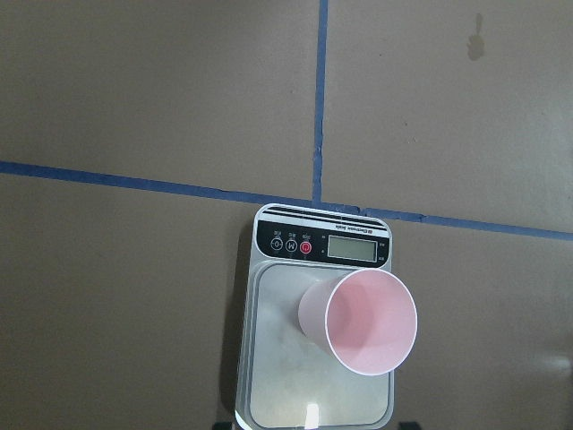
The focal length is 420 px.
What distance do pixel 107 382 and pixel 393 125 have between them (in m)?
0.387

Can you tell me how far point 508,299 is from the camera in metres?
0.498

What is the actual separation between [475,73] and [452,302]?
28.8 centimetres

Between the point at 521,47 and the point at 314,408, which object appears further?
the point at 521,47

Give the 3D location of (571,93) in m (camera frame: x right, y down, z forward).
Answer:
(0.398, -0.173, 0.579)

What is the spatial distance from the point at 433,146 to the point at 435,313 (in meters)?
0.192

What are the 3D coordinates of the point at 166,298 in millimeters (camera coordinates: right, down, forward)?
(-108, 73, 374)

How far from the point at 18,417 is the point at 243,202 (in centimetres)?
25.6

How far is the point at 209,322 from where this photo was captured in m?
0.383

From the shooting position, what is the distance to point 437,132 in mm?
496

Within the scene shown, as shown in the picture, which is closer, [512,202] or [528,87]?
[512,202]

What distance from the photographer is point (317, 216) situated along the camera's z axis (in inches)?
16.23

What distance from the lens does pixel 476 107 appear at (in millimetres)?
520

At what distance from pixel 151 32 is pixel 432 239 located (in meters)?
0.367

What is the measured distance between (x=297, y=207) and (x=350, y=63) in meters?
0.185

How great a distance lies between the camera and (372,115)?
0.470 metres

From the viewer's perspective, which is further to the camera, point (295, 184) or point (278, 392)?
point (295, 184)

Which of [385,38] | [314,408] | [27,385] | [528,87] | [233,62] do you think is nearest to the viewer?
[27,385]

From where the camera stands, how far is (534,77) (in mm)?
560

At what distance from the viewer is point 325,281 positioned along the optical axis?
0.348 meters

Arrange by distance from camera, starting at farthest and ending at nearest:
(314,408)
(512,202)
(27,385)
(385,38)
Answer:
(512,202)
(385,38)
(314,408)
(27,385)

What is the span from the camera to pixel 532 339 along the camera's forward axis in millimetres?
502

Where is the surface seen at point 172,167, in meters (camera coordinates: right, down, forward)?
(-0.107, -0.046, 0.391)
